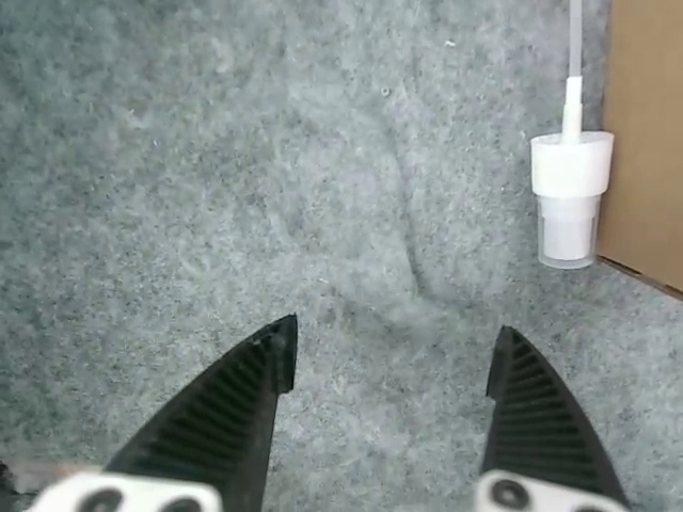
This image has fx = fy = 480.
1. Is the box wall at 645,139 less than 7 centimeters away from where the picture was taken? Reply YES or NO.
NO
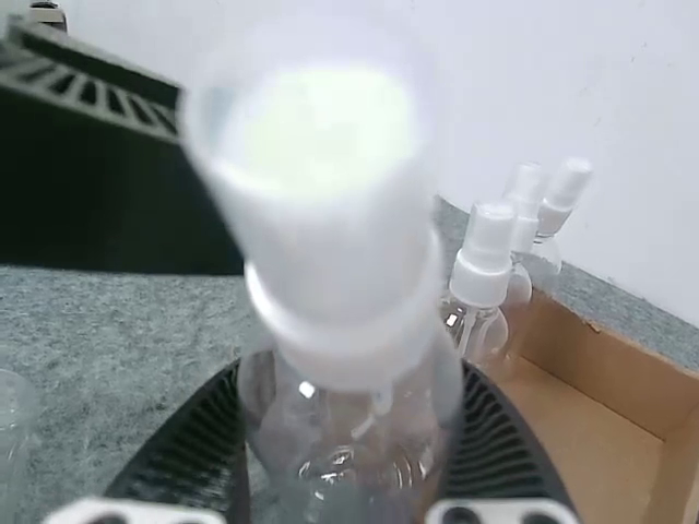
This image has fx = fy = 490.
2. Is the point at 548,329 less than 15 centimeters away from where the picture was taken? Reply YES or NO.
NO
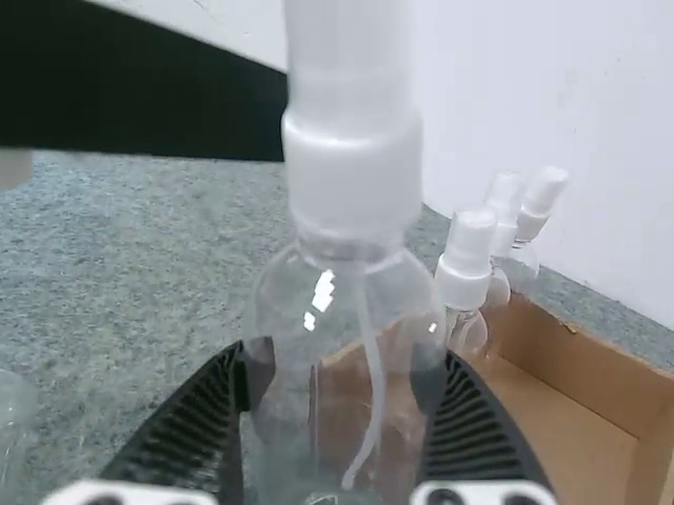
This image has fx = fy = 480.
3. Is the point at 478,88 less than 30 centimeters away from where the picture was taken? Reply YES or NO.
NO
